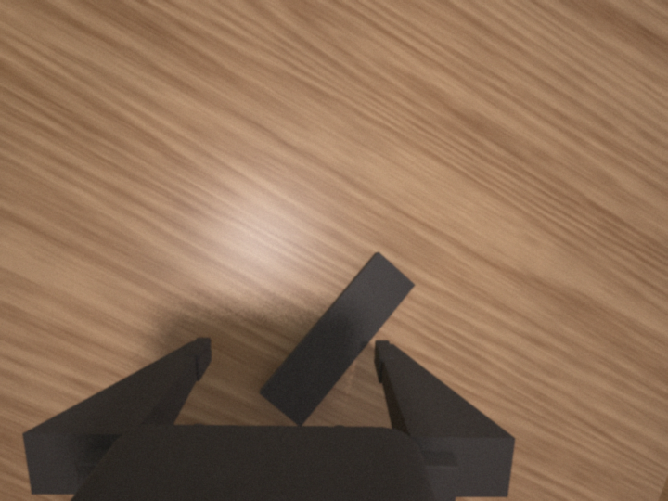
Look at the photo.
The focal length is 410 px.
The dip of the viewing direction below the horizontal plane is 79°.
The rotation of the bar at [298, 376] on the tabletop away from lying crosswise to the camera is 49°.
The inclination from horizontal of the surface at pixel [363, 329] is 0°.
